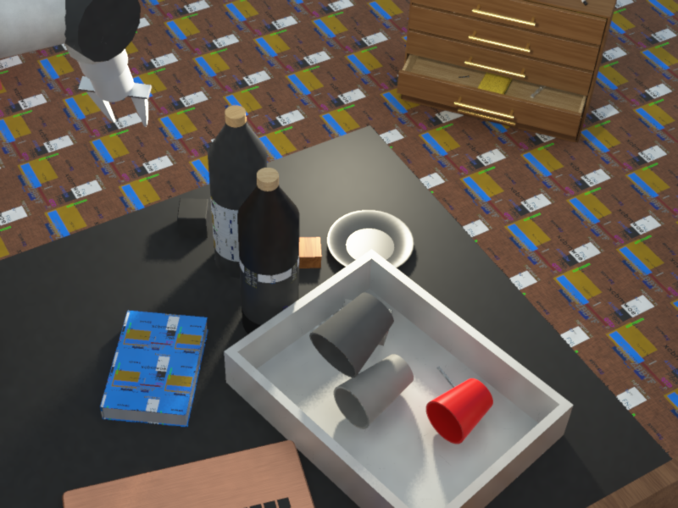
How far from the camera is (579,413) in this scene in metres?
1.625

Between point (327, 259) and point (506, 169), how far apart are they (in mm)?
1396

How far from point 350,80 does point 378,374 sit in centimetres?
190.8

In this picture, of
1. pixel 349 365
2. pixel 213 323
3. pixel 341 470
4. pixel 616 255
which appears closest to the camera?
pixel 341 470

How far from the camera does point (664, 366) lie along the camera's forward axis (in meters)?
2.648

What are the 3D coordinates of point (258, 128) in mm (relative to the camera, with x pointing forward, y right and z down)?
(3184, -231, -363)

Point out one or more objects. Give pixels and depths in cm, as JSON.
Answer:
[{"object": "plate", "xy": [370, 235], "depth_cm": 185.1}, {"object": "cup", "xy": [459, 410], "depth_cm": 153.5}]

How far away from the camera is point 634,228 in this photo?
2961 mm

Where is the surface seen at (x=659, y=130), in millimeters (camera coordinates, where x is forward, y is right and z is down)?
(3237, 941, -362)

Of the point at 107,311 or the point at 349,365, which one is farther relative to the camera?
the point at 107,311

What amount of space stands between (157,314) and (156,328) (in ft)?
0.087

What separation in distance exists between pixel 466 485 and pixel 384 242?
47.1 cm

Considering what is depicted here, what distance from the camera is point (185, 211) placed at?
1.814 meters

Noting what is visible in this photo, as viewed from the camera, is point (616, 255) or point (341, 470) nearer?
point (341, 470)

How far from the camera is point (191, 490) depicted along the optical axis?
4.929ft

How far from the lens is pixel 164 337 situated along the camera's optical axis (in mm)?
1656

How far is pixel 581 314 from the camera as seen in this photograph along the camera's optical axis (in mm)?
2749

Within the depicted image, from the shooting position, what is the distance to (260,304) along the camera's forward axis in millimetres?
1631
